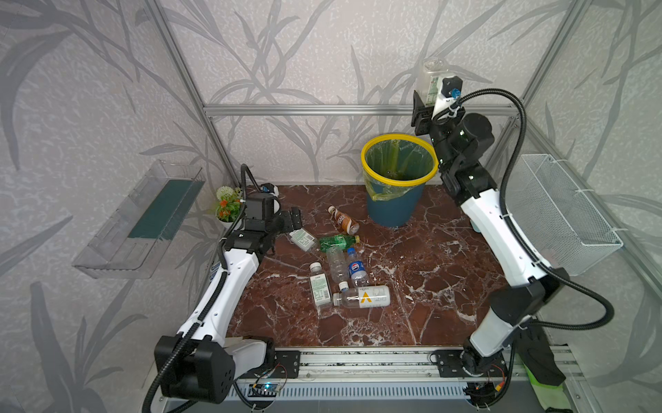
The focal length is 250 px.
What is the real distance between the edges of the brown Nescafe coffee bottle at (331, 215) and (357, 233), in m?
0.137
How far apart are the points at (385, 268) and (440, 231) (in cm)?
30.0
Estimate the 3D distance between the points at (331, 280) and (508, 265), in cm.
58.0
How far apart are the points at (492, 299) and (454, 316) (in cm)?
39.1
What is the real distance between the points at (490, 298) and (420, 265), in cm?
45.0
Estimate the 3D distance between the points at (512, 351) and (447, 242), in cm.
41.1
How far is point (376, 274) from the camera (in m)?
0.945
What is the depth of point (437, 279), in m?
0.935
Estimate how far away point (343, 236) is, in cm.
101.7
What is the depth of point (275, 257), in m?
0.988
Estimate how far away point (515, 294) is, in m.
0.453
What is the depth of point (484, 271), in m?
0.958
